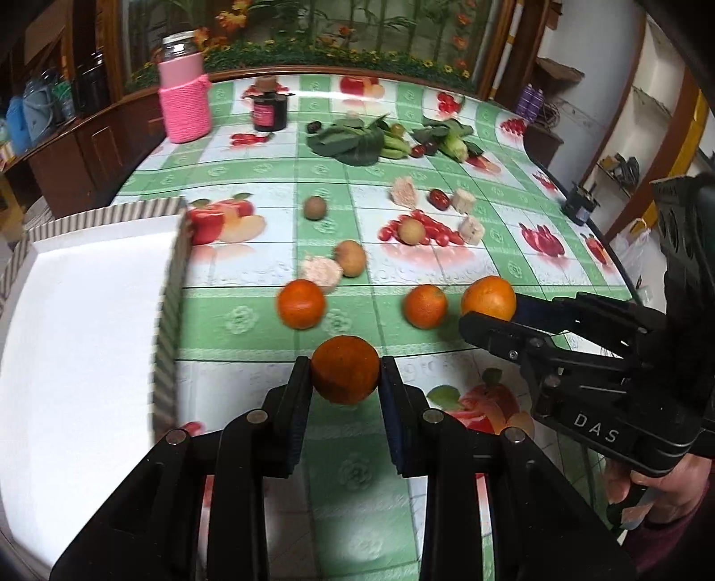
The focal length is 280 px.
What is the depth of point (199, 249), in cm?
21.3
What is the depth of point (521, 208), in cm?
33.6
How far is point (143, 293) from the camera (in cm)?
17.3
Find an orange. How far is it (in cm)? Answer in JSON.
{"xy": [346, 364], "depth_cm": 10.6}
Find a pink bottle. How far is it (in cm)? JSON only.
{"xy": [184, 83], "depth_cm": 25.6}
